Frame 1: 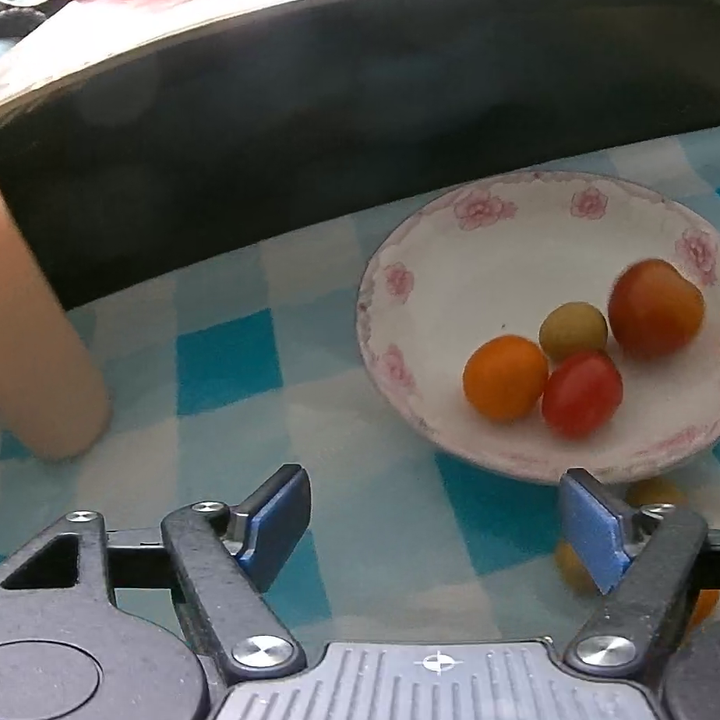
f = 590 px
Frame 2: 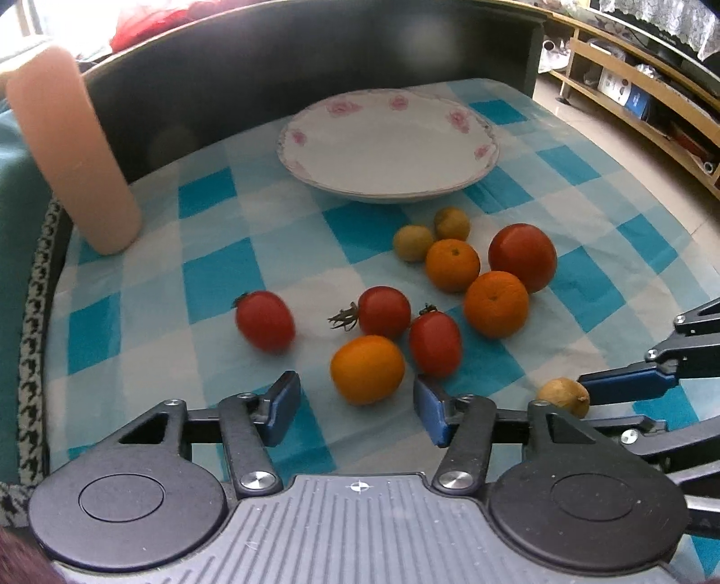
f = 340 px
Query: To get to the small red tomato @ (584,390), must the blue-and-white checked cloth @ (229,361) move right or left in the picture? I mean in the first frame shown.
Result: right
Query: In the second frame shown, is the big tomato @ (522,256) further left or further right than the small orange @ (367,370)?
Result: right
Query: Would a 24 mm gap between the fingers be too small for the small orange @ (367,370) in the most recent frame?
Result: yes
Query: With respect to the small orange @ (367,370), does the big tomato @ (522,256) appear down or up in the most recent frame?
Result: up
